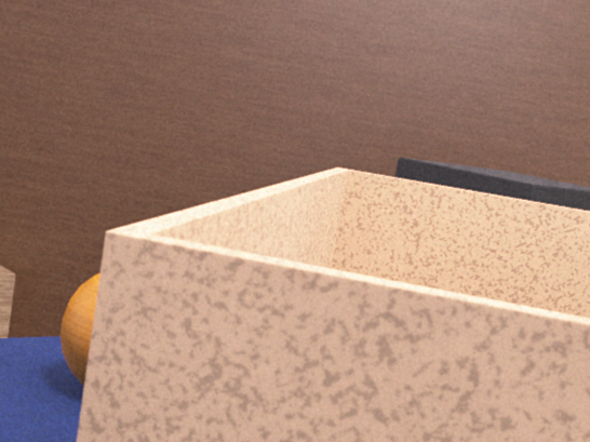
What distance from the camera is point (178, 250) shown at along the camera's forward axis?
0.676ft

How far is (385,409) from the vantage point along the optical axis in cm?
20.1

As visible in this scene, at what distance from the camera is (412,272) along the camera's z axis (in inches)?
22.51

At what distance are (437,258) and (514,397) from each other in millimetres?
374

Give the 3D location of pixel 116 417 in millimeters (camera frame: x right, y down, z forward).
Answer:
(-39, 43, 212)

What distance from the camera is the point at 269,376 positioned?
20.5 cm

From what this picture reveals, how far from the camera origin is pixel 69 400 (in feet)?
1.497

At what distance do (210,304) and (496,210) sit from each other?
0.379 metres

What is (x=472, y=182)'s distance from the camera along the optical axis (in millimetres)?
2413

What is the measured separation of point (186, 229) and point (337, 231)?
336 millimetres

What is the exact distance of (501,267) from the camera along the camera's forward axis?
0.563m

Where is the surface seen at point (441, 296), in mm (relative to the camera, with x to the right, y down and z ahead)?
(30, 15, 197)

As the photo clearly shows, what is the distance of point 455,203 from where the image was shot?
0.564 metres

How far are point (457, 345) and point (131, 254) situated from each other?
71 mm

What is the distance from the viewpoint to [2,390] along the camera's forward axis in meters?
0.454

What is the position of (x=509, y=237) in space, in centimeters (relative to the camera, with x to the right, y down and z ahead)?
(12.3, 0.9, 56.0)

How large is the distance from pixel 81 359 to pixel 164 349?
0.250m

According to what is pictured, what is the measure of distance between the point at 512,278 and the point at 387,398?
1.234ft
